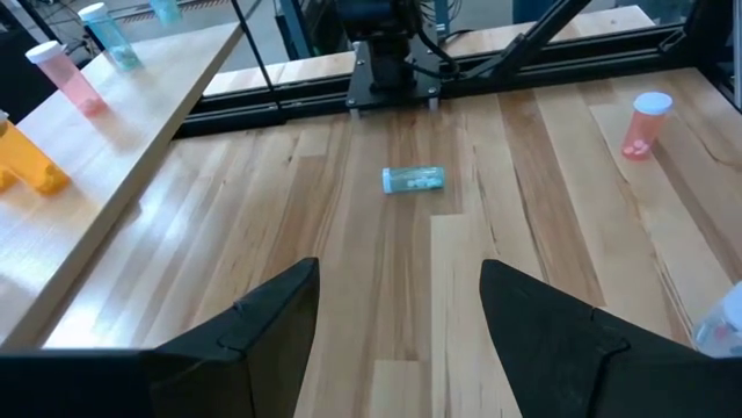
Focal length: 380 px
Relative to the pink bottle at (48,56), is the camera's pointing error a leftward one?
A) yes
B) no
B)
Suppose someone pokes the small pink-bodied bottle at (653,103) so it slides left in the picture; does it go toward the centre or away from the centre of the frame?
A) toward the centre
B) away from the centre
A)
